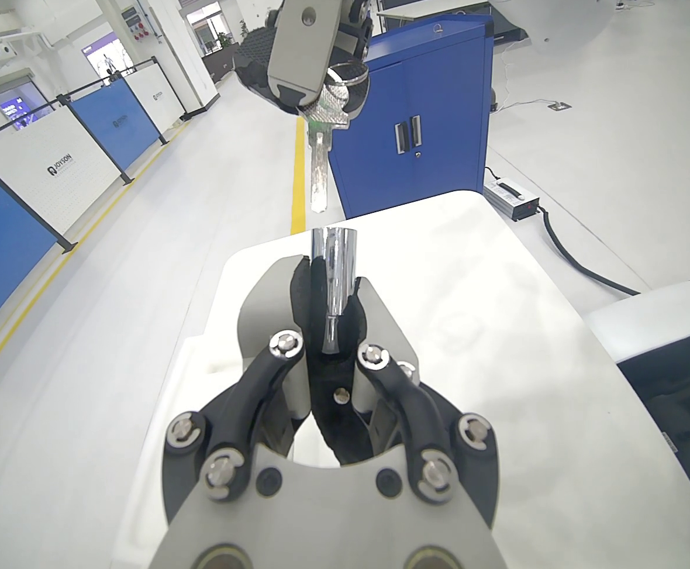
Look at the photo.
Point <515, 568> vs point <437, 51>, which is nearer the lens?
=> point <515, 568>
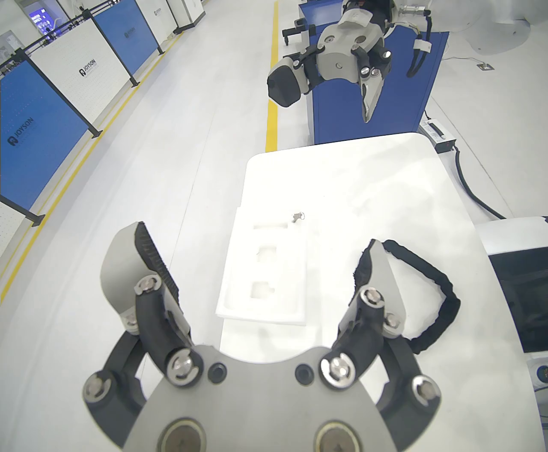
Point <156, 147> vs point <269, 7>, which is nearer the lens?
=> point <156, 147>
